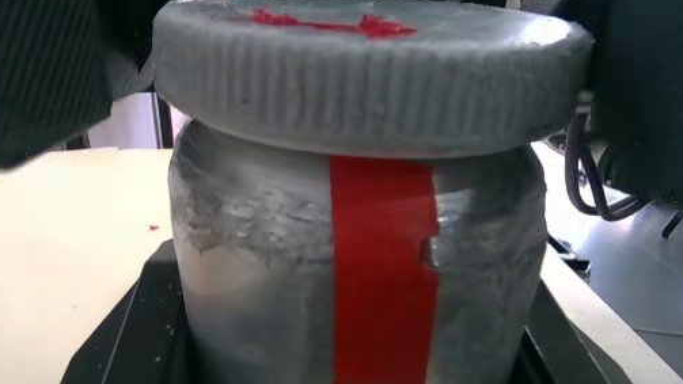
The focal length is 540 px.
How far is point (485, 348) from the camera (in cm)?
5.8
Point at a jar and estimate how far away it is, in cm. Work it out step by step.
Pixel: (353, 361)
Edges: (178, 265), (539, 265)
Size in pixels = 539 − 178 = 361 px
True size ≈ 4.1 cm
Distance = focal length × true size ÷ size in pixels = 540 × 4.1 ÷ 361 = 6.1 cm
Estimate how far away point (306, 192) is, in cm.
5.4
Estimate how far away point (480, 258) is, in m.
0.055
